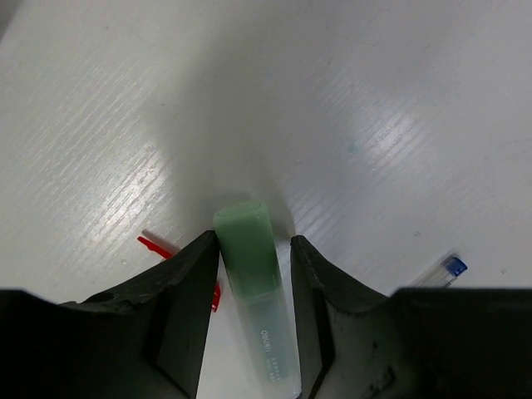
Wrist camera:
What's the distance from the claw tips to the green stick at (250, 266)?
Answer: Looks like 1.5 centimetres.
